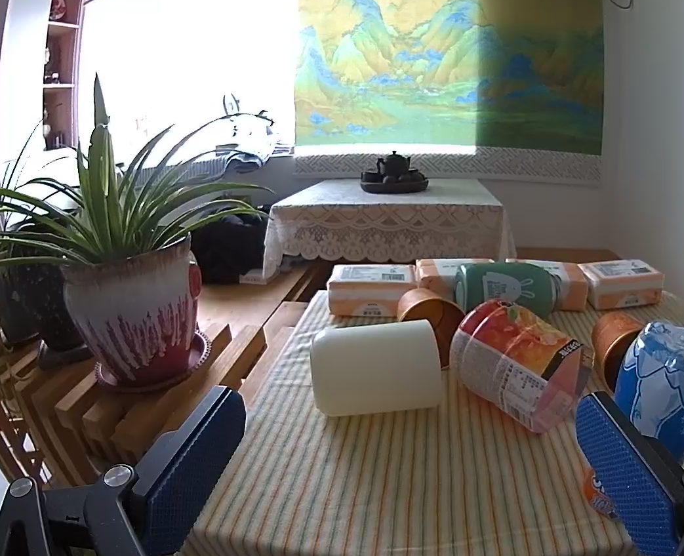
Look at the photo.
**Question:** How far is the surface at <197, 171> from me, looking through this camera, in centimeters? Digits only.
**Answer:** 199.7

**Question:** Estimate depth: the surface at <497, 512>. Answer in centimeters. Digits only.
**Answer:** 21.6

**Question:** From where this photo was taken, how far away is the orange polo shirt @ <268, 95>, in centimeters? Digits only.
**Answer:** Not in the image

